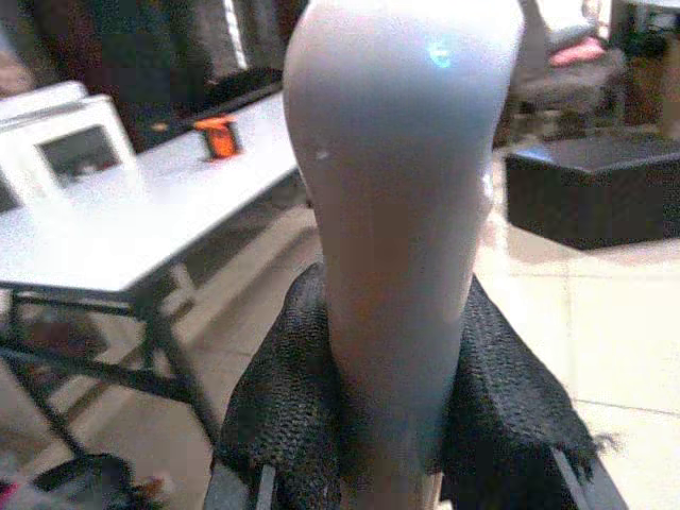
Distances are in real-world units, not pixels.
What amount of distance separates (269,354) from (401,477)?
0.029 m

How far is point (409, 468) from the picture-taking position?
6.8 cm

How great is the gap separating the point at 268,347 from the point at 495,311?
0.037m

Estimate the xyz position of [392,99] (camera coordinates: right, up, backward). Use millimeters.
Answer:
(7, 21, -58)

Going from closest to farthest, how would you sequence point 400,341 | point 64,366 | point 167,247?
1. point 400,341
2. point 167,247
3. point 64,366

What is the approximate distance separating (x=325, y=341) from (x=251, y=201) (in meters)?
0.598

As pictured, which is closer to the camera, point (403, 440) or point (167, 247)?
point (403, 440)

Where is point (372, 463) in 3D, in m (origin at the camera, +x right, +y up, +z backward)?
(0.004, -0.033, -0.068)

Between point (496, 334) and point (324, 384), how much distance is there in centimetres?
2.7

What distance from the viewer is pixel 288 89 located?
2.59 inches

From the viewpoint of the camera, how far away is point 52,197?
96.4 cm

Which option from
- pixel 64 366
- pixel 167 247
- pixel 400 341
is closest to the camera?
pixel 400 341

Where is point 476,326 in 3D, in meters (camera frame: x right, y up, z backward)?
(0.020, -0.011, -0.067)

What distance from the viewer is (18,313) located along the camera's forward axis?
0.882 meters

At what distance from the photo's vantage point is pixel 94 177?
1054mm

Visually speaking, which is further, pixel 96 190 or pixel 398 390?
pixel 96 190

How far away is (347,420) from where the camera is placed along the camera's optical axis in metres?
0.065

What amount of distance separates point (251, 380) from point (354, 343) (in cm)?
1.7

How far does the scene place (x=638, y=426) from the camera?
0.867 m

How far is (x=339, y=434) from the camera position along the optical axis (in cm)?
6.3

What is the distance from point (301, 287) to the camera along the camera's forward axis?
0.076 m

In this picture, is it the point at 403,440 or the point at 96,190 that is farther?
the point at 96,190

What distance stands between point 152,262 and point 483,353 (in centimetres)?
50.2
